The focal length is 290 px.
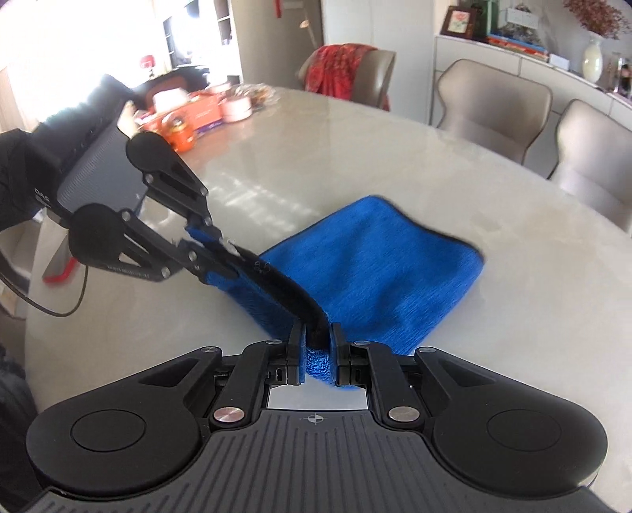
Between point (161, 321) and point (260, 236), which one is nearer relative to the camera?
point (161, 321)

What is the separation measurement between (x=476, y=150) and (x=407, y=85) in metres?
1.017

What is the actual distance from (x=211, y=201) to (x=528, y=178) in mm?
559

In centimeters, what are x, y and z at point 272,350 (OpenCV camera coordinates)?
(-1.6, 3.1, 10.0)

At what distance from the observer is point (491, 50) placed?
2.655 feet

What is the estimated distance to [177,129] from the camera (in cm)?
52.9

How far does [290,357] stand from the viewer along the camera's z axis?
0.102 metres

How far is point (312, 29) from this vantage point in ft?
4.816

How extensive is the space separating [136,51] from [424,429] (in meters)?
4.779

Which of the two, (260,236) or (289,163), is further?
(289,163)

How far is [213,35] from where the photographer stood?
2273 millimetres

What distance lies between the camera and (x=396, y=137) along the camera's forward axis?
0.545 m

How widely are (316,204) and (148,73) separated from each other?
14.958ft

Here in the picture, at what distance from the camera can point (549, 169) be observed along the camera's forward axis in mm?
795

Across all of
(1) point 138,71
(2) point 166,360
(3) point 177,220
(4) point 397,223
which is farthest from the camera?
(1) point 138,71

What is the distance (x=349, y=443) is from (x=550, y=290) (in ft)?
1.125

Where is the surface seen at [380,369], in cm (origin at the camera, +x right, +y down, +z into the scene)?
(1.8, 3.1, 7.9)

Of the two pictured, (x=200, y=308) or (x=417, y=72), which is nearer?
(x=200, y=308)

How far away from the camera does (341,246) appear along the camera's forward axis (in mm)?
309

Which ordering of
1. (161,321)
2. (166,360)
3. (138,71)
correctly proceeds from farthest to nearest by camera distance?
1. (138,71)
2. (161,321)
3. (166,360)

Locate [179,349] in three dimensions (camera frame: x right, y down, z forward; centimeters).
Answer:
(-13.4, 8.4, 25.5)

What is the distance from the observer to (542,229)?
1.092ft

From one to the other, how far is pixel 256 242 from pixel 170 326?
0.143 meters
